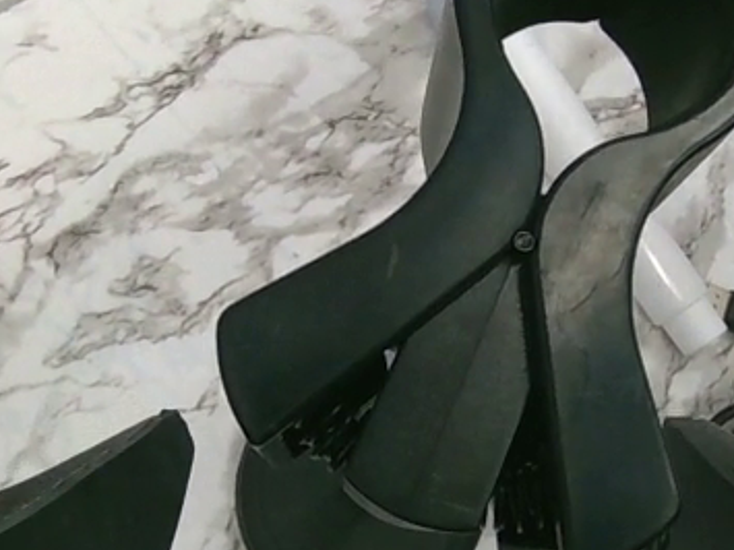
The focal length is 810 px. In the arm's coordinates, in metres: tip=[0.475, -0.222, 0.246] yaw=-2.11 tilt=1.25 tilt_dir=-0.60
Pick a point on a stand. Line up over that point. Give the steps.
Stand: pixel (480, 371)
Where the gripper would land: (429, 440)
Offset right in the picture ≈ 0.004 m
Offset up in the picture ≈ 0.005 m
Picture right, in the arm's axes = (cos(yaw), sin(yaw)) = (cos(-2.11), sin(-2.11)) = (-0.513, -0.858)
Picture up, in the arm's axes = (-sin(yaw), cos(yaw)) = (0.858, -0.513)
Move = offset right · picture right + offset up · picture up = 0.004 · (-0.513, -0.858) + 0.005 · (0.858, -0.513) = (0.002, -0.006) m
Target = tip + move = (0.475, -0.222) + (0.002, -0.006) = (0.477, -0.228) m
Distance to move = √(0.002² + (-0.006)²) = 0.006 m
Lined up before the move (within 0.02 m)? 0.006 < 0.02, so yes
